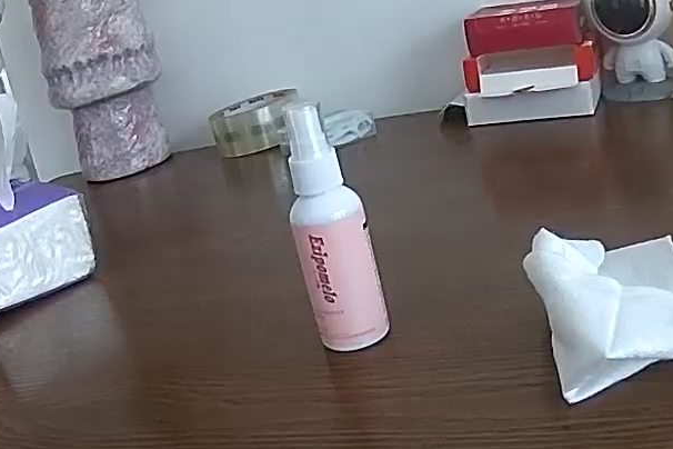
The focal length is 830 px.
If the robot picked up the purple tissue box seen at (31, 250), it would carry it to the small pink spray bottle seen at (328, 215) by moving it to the right in the frame.
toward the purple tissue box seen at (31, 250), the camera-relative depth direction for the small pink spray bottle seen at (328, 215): farther
